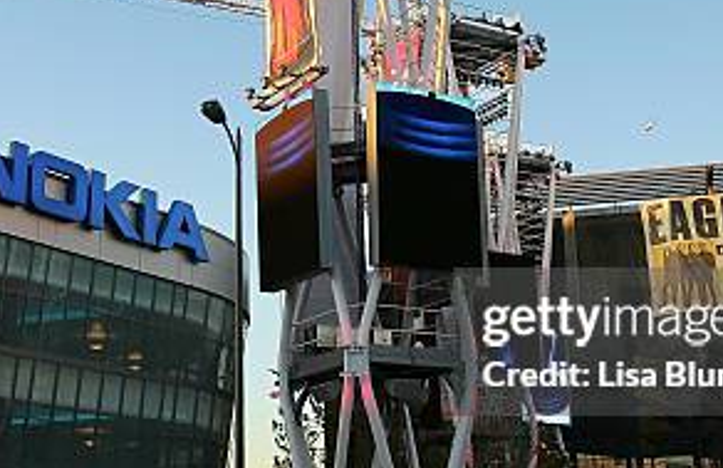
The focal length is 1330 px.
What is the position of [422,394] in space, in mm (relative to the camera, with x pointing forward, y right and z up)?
(36611, 1649, -4386)

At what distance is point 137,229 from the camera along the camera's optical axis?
201ft

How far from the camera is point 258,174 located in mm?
34582

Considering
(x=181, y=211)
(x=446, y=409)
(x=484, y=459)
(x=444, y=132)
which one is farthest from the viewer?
(x=181, y=211)

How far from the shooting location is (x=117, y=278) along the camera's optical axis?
60.0 meters

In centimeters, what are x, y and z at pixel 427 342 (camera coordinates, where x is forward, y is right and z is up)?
(3671, 179, -298)

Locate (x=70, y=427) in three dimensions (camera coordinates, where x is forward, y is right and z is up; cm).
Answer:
(5755, -1260, -835)

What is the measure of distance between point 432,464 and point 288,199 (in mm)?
22863

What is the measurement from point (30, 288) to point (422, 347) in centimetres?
2684

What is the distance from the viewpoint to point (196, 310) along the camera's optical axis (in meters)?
66.5

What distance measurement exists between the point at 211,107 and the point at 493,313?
4441cm

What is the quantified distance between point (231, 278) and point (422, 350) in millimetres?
40008

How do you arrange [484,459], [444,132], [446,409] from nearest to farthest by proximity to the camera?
[444,132] < [446,409] < [484,459]

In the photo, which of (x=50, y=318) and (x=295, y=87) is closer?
(x=295, y=87)

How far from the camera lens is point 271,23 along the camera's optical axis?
1448 inches

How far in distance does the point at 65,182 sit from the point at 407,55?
76.6ft

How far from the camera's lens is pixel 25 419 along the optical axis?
181 feet

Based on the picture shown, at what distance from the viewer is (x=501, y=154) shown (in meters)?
66.5

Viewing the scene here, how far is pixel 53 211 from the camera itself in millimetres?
54924

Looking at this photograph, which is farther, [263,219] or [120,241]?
[120,241]

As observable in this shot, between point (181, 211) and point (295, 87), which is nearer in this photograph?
point (295, 87)

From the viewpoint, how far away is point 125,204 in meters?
60.7

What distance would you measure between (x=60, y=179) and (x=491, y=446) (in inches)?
835
